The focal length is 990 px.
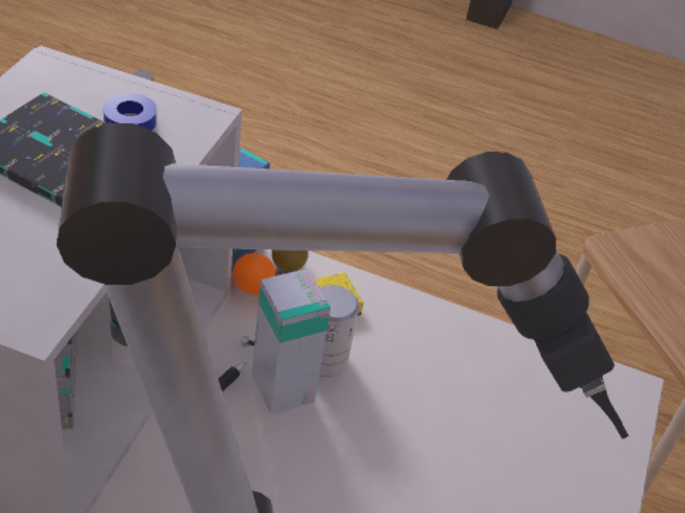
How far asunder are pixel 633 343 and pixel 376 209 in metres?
1.920

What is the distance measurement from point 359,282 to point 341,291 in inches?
7.52

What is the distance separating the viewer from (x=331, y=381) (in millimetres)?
1379

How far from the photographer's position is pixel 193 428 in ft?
2.782

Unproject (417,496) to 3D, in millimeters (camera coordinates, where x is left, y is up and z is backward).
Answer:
(-95, -304, -1264)

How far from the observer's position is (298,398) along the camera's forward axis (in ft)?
4.355

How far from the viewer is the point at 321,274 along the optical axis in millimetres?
1528

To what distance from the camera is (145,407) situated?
129.2 centimetres

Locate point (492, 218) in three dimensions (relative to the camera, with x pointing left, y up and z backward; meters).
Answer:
(-0.120, 0.030, -0.794)

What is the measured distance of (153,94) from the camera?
1.248 meters

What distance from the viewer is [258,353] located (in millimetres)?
1316

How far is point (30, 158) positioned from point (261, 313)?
0.346 meters

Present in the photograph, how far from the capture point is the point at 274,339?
1.241 m
